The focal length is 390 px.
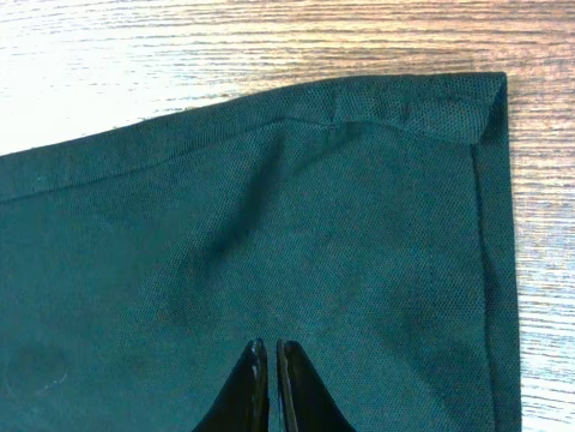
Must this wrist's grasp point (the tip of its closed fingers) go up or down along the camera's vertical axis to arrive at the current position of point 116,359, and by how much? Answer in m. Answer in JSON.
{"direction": "down", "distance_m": 0.024}

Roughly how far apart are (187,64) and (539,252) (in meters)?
0.136

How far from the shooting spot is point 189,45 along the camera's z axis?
5.55 inches

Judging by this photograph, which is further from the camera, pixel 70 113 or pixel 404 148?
pixel 70 113

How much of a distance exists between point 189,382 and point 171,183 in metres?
0.078

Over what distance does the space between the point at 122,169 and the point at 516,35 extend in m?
0.140

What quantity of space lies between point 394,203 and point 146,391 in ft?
0.401

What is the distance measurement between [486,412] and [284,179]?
103mm

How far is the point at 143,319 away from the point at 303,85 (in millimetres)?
107

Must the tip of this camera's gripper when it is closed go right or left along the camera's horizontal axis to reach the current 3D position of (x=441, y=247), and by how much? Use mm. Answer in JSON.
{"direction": "right", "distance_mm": 52}

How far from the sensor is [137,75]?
14.6 centimetres

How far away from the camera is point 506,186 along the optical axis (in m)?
0.122

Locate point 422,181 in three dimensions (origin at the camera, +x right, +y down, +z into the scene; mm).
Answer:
(44, -11, 127)

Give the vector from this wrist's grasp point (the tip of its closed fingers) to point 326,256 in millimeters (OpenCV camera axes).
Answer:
(15, -21, 41)

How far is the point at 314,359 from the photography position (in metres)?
0.140

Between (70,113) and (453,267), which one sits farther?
(70,113)

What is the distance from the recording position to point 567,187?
12.0 cm

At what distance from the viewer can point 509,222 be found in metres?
0.123

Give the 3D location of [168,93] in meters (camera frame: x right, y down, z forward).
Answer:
(-0.045, -0.046, 0.144)

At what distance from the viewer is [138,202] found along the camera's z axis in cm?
14.8

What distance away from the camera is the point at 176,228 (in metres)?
0.144

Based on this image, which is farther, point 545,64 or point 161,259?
point 161,259

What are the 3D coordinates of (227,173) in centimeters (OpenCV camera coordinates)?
(-2.1, -1.5, 13.5)

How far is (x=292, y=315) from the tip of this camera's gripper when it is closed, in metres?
0.046

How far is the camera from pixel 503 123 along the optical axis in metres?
0.119
